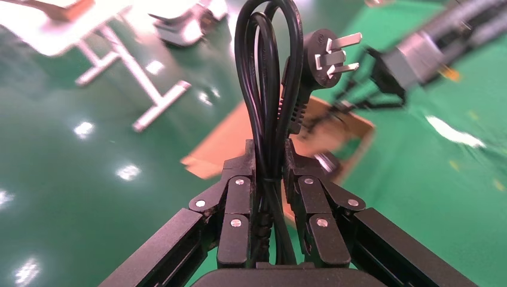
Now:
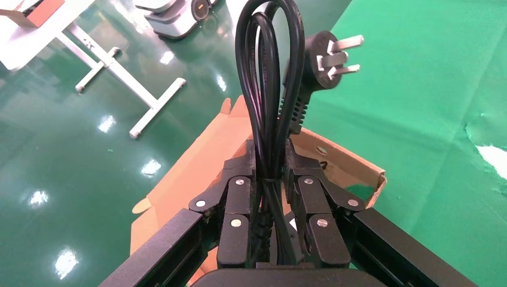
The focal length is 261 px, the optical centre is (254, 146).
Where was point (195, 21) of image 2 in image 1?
[201, 34]
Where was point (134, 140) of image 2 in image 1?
[137, 134]
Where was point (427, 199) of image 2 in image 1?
[396, 151]
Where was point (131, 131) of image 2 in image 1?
[134, 125]
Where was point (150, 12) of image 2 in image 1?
[161, 22]
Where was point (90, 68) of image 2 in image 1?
[93, 65]
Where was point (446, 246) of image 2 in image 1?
[407, 177]
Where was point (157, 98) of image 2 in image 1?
[162, 96]
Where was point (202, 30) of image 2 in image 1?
[207, 42]
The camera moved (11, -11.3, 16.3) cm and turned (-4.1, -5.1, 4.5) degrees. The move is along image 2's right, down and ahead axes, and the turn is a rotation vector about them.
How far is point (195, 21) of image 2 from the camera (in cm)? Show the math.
In image 1: (201, 34)
Lens distortion: small
Without the rotation = (201, 34) rotated by (4.1, 5.1, -4.5) degrees = (214, 17)
Disparity in x = 214 − 195 = 19 px
Pixels from centre = 214 − 254 = -40 px
Depth = (focal length × move right − pixels from centre × move ahead) ÷ disparity = (261 × 11 − (-40) × 16.3) ÷ 19 = (2871 − (-652)) ÷ 19 = 3523 ÷ 19 = 185.4 cm
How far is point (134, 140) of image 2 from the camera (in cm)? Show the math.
In image 1: (137, 134)
Lens distortion: small
Without the rotation = (137, 134) rotated by (4.1, 5.1, -4.5) degrees = (162, 124)
Disparity in x = 162 − 134 = 28 px
Pixels from centre = 162 − 254 = -92 px
Depth = (focal length × move right − pixels from centre × move ahead) ÷ disparity = (261 × 11 − (-92) × 16.3) ÷ 28 = (2871 − (-1499.6)) ÷ 28 = 4370.6 ÷ 28 = 156.1 cm
